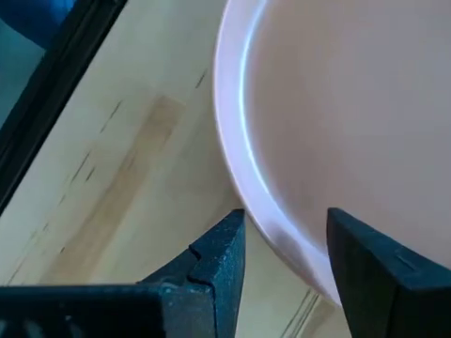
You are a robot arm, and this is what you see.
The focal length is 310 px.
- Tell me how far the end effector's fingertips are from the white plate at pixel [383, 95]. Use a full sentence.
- The separation between the fingertips and the white plate at pixel [383, 95] measures 65 millimeters.
